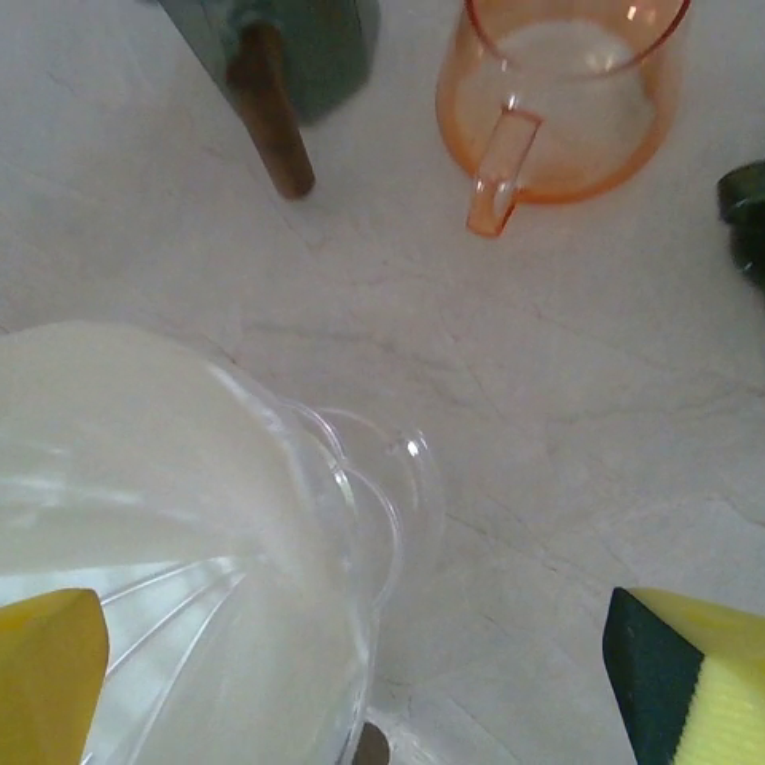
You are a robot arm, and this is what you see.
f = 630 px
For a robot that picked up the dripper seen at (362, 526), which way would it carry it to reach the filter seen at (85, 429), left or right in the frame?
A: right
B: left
B
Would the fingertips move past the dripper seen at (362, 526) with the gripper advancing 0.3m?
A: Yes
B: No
A
